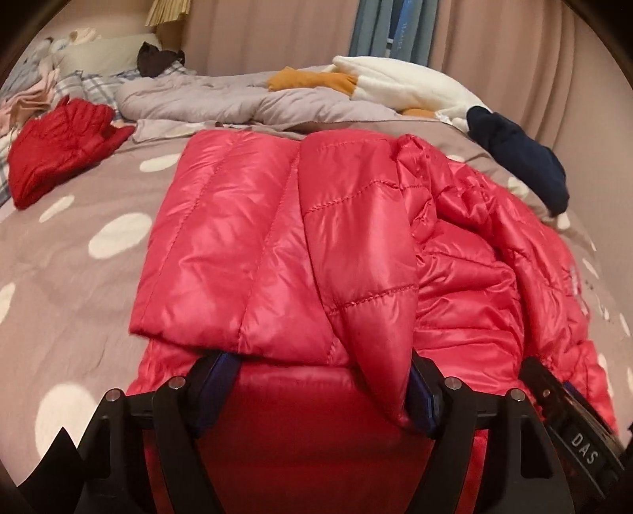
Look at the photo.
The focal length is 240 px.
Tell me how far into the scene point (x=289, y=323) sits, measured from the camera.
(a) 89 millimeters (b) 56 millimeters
a
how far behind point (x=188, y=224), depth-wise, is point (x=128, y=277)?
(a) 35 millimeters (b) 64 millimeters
a
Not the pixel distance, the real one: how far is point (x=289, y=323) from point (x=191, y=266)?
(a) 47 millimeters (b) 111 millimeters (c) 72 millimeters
a
